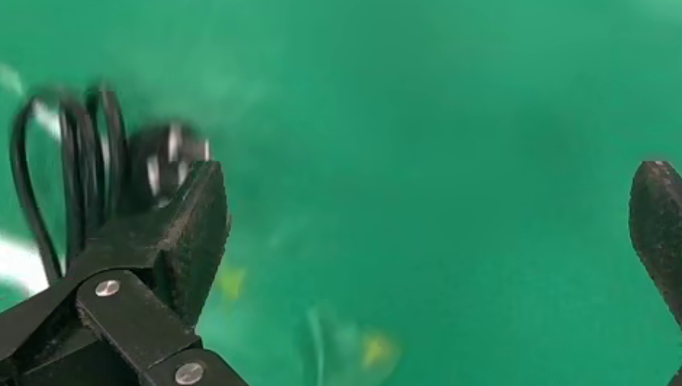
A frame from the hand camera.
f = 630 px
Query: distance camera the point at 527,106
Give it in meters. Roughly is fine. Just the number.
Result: 0.28
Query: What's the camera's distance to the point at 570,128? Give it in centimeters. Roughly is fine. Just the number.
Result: 27
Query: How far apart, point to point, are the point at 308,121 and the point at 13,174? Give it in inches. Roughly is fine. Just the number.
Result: 5
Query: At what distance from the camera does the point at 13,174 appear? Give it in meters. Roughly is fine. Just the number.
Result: 0.29
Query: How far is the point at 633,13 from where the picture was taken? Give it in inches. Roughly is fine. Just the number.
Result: 11
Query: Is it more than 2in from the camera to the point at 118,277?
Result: Yes.
